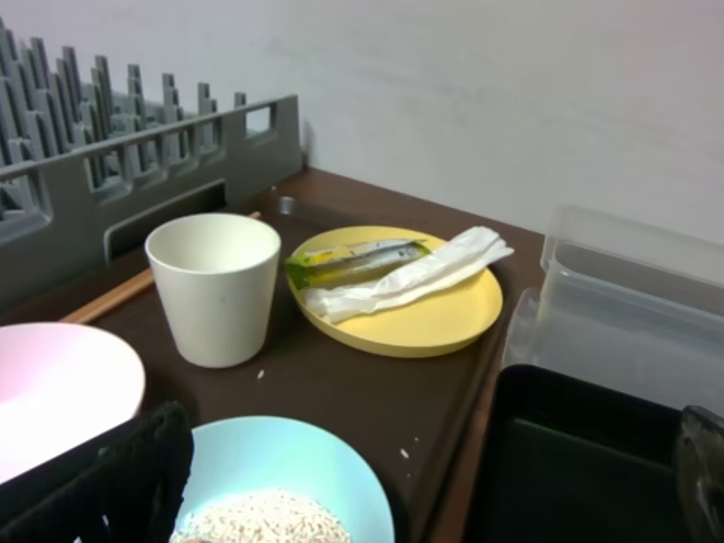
- How close are the fingertips to the yellow plate at 433,323, distance-wise? In cm, please.
- Approximately 31.1 cm.
